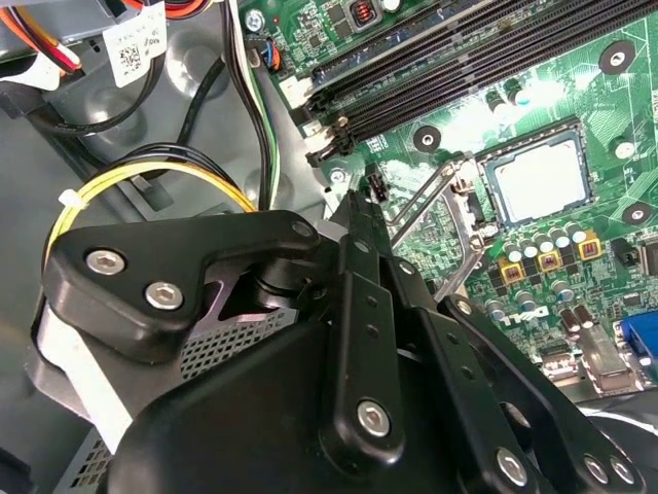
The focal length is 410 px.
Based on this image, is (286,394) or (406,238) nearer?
(286,394)

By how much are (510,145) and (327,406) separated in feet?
0.49

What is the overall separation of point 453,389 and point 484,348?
0.04 metres

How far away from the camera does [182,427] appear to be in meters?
0.06

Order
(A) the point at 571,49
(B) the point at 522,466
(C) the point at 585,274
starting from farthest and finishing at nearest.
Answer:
(C) the point at 585,274 → (A) the point at 571,49 → (B) the point at 522,466

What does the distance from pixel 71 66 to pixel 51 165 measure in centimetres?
8.6

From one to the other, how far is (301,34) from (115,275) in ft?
0.41

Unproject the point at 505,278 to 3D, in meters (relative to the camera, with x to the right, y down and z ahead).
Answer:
(0.091, 0.017, 0.208)

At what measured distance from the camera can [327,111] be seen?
0.17 metres

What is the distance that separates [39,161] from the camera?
0.18 metres

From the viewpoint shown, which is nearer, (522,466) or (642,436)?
(522,466)

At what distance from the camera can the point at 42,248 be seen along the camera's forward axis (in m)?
0.17

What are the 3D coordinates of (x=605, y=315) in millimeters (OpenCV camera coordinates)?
(155, 40, 225)

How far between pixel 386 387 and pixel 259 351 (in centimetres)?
2.4

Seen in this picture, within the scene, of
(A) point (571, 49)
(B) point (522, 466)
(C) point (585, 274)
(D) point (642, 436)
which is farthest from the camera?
(C) point (585, 274)

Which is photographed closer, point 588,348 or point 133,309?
point 133,309

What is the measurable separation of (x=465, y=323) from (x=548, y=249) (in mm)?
109

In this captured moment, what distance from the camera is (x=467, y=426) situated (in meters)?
0.07

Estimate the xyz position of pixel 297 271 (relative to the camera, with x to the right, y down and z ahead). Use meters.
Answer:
(-0.008, 0.007, 0.110)

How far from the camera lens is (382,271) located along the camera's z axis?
12.3 cm

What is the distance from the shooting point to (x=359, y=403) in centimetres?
6.5

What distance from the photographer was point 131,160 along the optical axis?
139mm

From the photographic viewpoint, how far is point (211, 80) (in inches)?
7.07
